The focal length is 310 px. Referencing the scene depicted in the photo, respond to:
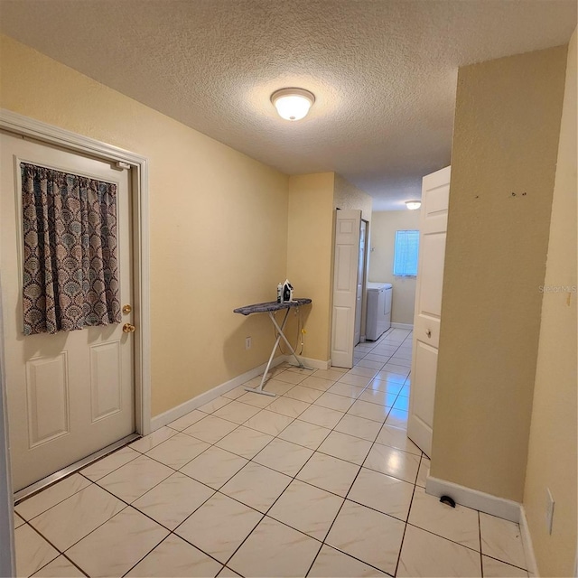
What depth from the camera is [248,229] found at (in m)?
3.33

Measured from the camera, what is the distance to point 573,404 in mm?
1080

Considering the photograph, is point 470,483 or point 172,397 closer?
point 470,483

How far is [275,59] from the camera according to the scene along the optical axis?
1.68 metres

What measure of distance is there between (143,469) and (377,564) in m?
1.48

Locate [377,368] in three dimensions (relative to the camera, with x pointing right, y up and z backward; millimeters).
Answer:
(1143, -1038, -4016)

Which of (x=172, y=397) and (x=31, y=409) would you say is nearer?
(x=31, y=409)

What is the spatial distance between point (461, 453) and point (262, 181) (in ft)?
9.98

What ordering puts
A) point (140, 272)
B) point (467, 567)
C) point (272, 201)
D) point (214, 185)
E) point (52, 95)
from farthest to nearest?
point (272, 201)
point (214, 185)
point (140, 272)
point (52, 95)
point (467, 567)

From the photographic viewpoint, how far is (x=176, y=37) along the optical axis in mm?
1546

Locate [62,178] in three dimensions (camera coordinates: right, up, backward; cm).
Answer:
(-135, 66, -185)

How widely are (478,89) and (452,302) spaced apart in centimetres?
114

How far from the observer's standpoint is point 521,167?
155cm

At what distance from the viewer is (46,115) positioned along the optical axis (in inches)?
67.8

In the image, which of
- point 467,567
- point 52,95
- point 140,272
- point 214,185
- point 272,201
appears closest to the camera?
point 467,567

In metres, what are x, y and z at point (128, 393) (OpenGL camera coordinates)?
(-1.21, -0.79, -2.34)

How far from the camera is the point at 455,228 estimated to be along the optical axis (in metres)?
1.70

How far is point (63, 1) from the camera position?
52.6 inches

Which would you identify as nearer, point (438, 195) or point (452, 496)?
point (452, 496)

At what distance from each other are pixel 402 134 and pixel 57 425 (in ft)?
10.8

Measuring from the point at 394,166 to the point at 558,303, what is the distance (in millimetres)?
2575

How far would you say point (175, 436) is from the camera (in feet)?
7.80

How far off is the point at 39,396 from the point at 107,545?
0.92 meters
